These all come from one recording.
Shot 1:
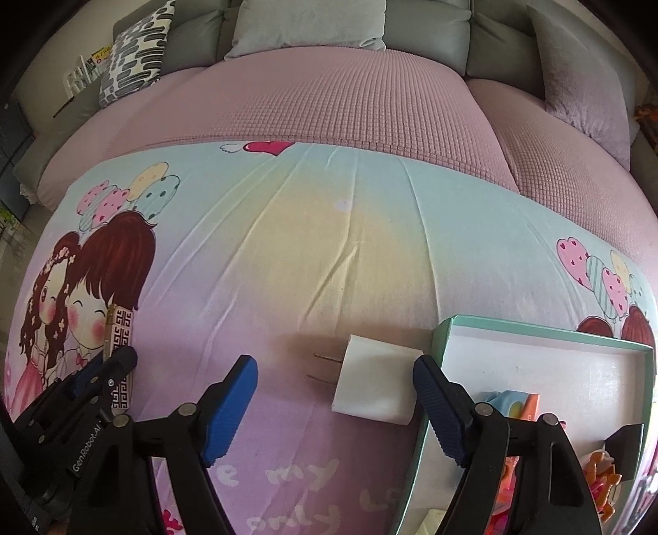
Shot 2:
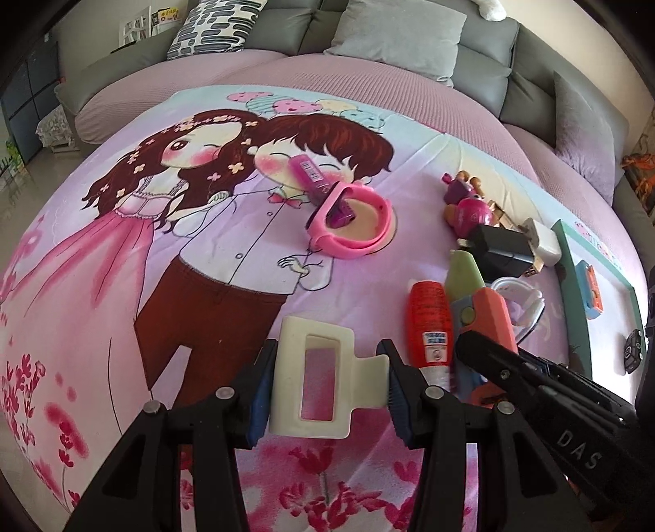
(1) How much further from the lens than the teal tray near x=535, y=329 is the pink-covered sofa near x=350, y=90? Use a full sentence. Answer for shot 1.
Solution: The extra depth of the pink-covered sofa near x=350, y=90 over the teal tray near x=535, y=329 is 162 mm.
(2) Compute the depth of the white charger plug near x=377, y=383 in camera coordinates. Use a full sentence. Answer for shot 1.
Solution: The depth of the white charger plug near x=377, y=383 is 118 mm.
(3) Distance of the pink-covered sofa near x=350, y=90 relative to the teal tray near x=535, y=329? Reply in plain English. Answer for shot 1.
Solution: Straight-line distance, the teal tray near x=535, y=329 to the pink-covered sofa near x=350, y=90: 360 mm.
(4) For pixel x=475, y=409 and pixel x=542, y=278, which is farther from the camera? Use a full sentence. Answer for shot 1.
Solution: From the camera's viewpoint, the farther of pixel x=475, y=409 and pixel x=542, y=278 is pixel x=542, y=278.
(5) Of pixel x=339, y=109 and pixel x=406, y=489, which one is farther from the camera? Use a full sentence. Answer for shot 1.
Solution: Looking at pixel x=406, y=489 and pixel x=339, y=109, the one further back is pixel x=339, y=109.
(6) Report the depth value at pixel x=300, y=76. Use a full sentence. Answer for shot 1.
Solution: From where the picture was taken, pixel x=300, y=76 is about 299 mm away.
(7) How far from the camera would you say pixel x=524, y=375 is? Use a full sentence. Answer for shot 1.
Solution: From the look of it, pixel x=524, y=375 is 128 mm from the camera.
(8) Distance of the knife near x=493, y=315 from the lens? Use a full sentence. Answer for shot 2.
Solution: The camera is separated from the knife near x=493, y=315 by 117 mm.
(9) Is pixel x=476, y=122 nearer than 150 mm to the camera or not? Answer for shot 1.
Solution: No
